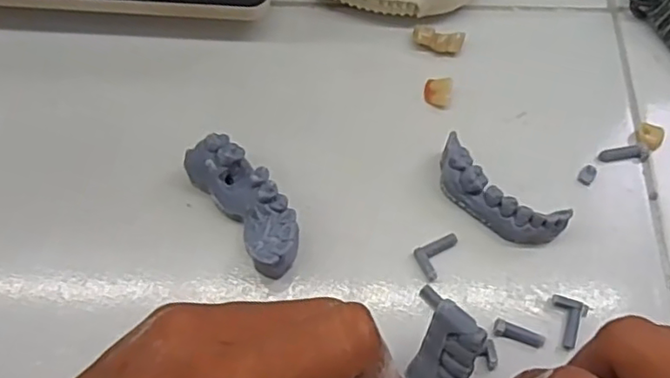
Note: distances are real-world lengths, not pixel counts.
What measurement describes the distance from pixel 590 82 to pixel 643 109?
29mm

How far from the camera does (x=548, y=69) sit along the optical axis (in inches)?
12.74

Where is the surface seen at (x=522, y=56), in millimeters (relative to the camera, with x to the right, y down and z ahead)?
(98, -70, 326)

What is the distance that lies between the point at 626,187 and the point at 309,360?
19.0 centimetres

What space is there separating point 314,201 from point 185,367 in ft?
0.395

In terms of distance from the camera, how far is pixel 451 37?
12.62 inches

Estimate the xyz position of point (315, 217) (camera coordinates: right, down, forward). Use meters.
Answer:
(-0.009, 0.013, 0.289)

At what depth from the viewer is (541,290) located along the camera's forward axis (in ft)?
0.904

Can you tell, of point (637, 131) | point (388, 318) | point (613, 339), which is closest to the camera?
point (613, 339)

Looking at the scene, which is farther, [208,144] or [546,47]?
[546,47]

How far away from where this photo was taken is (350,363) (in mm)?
187

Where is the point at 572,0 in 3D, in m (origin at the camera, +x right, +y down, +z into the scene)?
(0.130, -0.103, 0.340)

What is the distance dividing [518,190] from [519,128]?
0.112 feet

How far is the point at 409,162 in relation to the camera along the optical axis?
0.988ft

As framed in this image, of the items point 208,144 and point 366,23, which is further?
point 366,23

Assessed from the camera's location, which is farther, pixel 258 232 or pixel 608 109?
pixel 608 109

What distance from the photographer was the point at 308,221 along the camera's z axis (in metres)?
0.288

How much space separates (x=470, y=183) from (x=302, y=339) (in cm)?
12.4

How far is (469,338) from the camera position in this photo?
22.8 centimetres

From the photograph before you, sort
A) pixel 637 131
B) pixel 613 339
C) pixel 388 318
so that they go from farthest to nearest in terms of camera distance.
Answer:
pixel 637 131 > pixel 388 318 > pixel 613 339

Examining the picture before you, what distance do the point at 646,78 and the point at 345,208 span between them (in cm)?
17.2

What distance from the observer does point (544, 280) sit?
277 millimetres

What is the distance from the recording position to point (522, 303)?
0.898 feet
